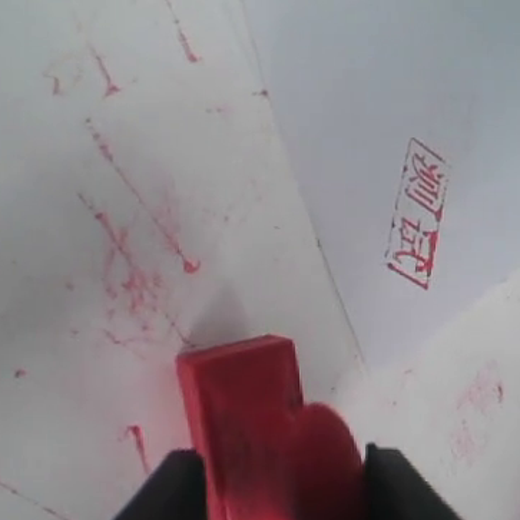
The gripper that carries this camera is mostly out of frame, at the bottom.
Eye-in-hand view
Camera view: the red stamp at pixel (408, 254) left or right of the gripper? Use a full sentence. Horizontally, the red stamp at pixel (408, 254) is offset from the gripper to the right.
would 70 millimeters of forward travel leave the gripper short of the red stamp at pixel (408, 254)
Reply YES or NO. YES
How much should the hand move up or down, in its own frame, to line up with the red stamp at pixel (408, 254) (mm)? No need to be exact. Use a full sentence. In the gripper frame, the vertical correction needed to align with the red stamp at pixel (408, 254) is 17 millimeters up.
